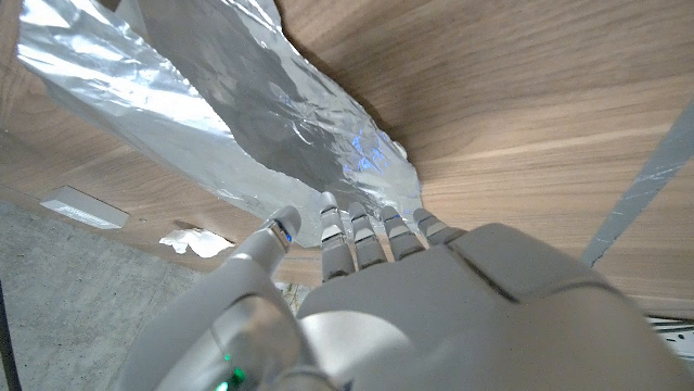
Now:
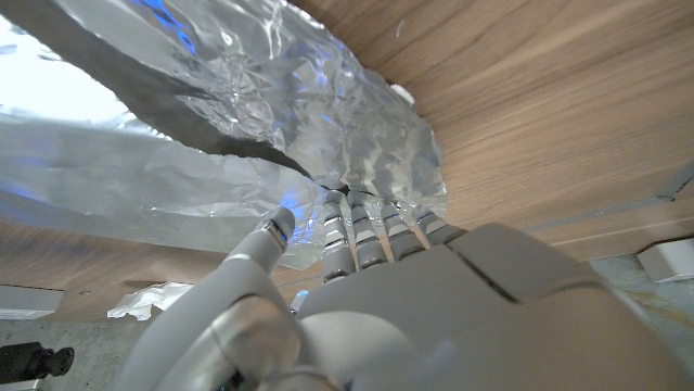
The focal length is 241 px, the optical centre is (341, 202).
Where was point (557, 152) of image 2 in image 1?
[490, 214]
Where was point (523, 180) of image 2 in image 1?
[471, 226]
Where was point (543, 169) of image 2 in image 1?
[484, 223]
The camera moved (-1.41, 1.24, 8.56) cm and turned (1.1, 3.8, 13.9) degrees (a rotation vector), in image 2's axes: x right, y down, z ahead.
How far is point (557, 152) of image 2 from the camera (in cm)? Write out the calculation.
Same point in image 1: (490, 214)
Lens distortion: small
With the camera's turn undone = (490, 214) rotated by (-1.1, -3.8, -13.9) degrees = (468, 185)
Parallax in x = 468 - 557 = -89 px
Pixels from centre = 468 - 341 = 127 px
Depth = (focal length * move right - pixels from centre * move ahead) / parallax = (241 * (-1.41) - 127 * 8.56) / (-89) = (-339.81 - 1087.12) / (-89) = -1426.93 / (-89) = 16.0 cm
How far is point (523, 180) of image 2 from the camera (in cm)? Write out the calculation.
Same point in image 1: (471, 226)
Lens distortion: small
With the camera's turn undone = (471, 226) rotated by (-1.1, -3.8, -13.9) degrees = (454, 201)
Parallax in x = 454 - 523 = -69 px
Pixels from centre = 454 - 341 = 113 px
Depth = (focal length * move right - pixels from centre * move ahead) / parallax = (241 * (-1.41) - 113 * 8.56) / (-69) = (-339.81 - 967.28) / (-69) = -1307.09 / (-69) = 18.9 cm
